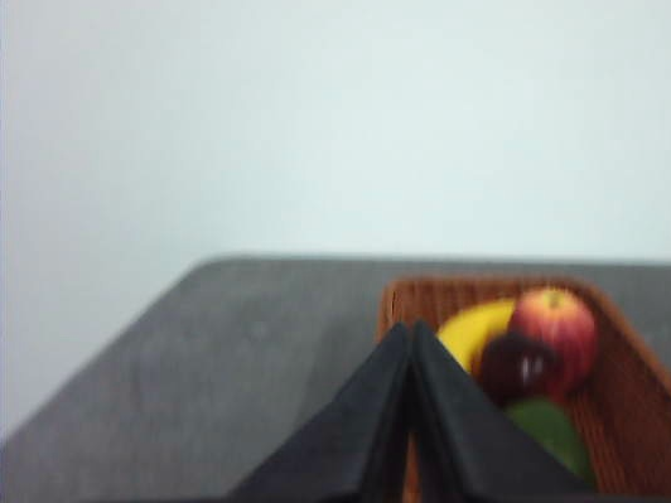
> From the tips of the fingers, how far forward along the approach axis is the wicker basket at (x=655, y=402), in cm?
about 18.2 centimetres
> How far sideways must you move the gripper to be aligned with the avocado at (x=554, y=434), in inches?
2.8 inches right
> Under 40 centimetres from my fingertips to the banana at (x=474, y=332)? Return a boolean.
true
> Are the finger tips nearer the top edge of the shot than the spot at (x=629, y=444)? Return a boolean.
true
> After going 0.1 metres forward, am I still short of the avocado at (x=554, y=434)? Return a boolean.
true
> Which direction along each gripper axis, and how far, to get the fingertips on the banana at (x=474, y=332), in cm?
4.5 centimetres right, 16.7 centimetres down and 25.6 centimetres forward
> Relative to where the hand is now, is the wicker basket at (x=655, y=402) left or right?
right
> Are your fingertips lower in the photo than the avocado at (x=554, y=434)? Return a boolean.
false
